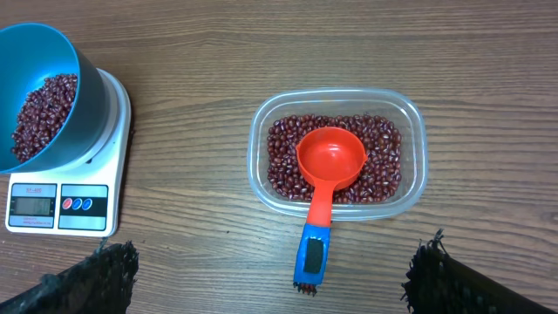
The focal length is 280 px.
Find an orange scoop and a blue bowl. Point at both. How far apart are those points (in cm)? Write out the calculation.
Orange scoop: pixel (332, 157), depth ≈ 29.5 cm
Blue bowl: pixel (39, 55), depth ≈ 34.7 cm
Offset in the image plane ≈ 37.3 cm
Depth offset = 34.7 - 29.5 = 5.2 cm
Total distance = √(offset in the image plane² + depth offset²) = √(37.3² + 5.2²) = 37.7 cm
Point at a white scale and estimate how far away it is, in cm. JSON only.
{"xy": [63, 199], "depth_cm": 35.4}
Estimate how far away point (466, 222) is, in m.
0.293
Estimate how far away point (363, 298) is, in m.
0.293
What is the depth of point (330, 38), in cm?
36.7
